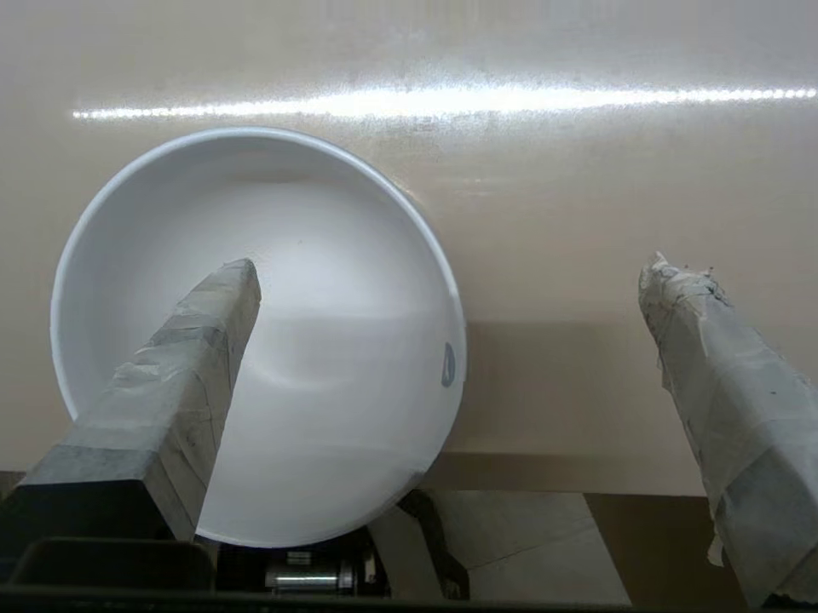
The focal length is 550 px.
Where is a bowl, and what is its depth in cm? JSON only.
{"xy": [258, 194], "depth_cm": 17.2}
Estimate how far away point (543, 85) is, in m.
0.19
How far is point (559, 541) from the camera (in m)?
1.20
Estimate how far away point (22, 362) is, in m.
0.21
